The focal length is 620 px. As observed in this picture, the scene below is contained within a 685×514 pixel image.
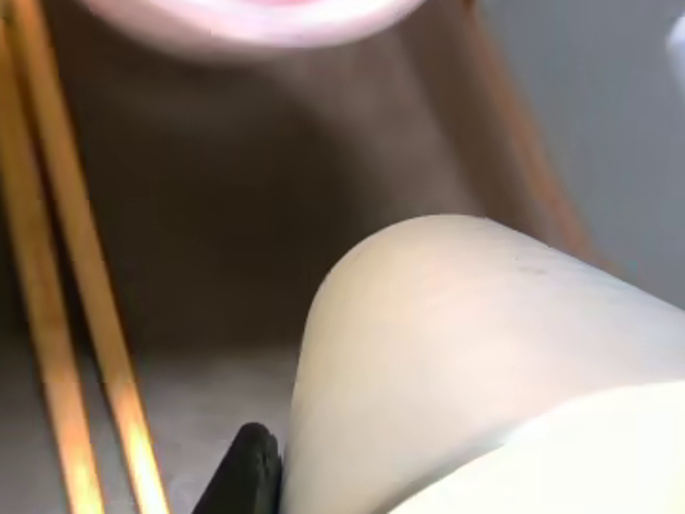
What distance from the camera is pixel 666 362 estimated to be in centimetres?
6.5

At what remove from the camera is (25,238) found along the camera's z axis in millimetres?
136

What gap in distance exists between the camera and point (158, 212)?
154mm

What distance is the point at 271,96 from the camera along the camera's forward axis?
0.171 meters

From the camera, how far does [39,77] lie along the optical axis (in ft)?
0.462

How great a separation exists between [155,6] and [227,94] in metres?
0.036

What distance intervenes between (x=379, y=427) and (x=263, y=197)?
107 millimetres

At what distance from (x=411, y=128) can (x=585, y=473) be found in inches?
4.44

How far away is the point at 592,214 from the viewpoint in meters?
0.218

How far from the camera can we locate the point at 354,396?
3.18 inches

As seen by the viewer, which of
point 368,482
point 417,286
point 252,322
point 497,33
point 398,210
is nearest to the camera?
point 368,482

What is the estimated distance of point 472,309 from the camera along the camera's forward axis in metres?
0.085

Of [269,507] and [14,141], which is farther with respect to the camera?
[14,141]

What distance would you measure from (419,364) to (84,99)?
0.370 ft

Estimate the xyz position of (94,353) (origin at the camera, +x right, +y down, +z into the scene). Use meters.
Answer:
(-0.060, 0.023, 0.144)

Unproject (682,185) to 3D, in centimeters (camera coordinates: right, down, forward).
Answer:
(9.9, -2.1, 19.1)

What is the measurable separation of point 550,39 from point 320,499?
175 millimetres

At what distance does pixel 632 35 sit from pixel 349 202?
9.2 centimetres

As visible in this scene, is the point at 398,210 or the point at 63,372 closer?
the point at 63,372

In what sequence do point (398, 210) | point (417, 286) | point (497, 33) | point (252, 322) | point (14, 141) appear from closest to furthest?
point (417, 286) < point (14, 141) < point (252, 322) < point (398, 210) < point (497, 33)

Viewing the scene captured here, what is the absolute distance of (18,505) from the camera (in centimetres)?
13.5

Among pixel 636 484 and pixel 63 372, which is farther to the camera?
pixel 63 372

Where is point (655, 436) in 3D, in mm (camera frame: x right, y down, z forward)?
(52, 30, 110)
